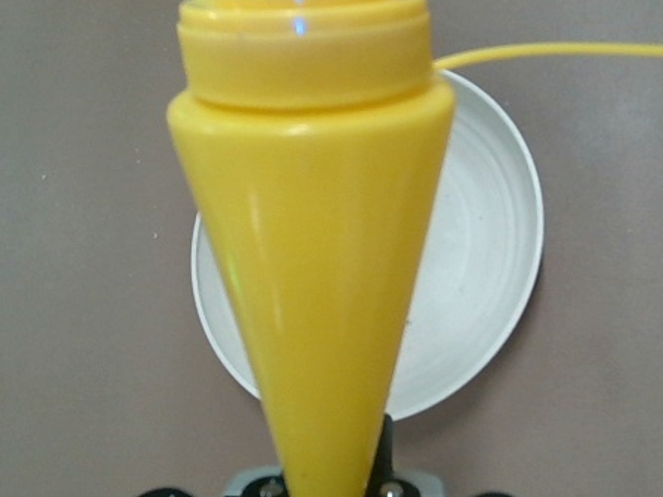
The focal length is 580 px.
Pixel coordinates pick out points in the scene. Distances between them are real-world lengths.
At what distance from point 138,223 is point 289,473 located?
1.051ft

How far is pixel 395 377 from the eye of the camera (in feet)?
0.946

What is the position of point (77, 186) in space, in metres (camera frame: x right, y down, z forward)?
(-0.183, -0.045, 0.436)

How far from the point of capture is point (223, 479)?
326mm

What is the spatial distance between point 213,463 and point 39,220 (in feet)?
0.758

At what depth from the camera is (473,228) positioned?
0.296m

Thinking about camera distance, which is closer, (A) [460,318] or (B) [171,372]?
(A) [460,318]

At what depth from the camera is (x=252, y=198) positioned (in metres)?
0.088

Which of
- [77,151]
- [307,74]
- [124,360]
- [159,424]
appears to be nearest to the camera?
[307,74]

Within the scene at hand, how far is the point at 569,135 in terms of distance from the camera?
0.969ft

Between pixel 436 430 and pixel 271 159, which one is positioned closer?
pixel 271 159

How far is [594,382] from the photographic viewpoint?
0.260 metres

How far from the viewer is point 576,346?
267mm

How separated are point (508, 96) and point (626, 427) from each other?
0.597ft

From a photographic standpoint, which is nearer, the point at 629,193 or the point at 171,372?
the point at 629,193

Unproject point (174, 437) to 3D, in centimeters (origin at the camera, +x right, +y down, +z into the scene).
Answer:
(-9.0, 11.0, 34.6)

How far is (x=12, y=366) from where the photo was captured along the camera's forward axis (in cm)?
41.4

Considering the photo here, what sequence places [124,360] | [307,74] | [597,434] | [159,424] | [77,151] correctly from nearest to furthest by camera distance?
1. [307,74]
2. [597,434]
3. [159,424]
4. [124,360]
5. [77,151]

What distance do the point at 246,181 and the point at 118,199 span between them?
0.355m

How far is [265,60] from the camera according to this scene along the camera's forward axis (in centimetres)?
8.5

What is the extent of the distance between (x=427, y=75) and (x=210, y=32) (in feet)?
0.130

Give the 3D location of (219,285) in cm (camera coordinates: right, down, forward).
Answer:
(-6.4, 2.1, 34.2)

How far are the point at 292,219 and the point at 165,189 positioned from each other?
331 millimetres
